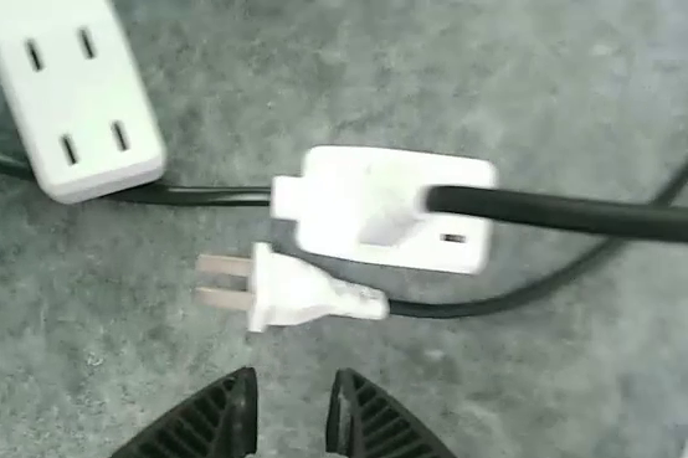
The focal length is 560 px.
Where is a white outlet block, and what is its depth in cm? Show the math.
Pixel: (81, 93)
Edge pixels: (9, 110), (136, 65)
Size in the image = sqrt((136 - 9)^2 + (110 - 65)^2) = 135 px
True size ≈ 3.0 cm
Depth = focal length * true size / size in the image = 560 * 3.0 / 135 = 12.4 cm
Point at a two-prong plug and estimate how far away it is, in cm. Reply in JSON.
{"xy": [297, 294], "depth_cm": 14.7}
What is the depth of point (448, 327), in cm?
17.0
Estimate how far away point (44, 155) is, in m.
0.129
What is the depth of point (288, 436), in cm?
17.1
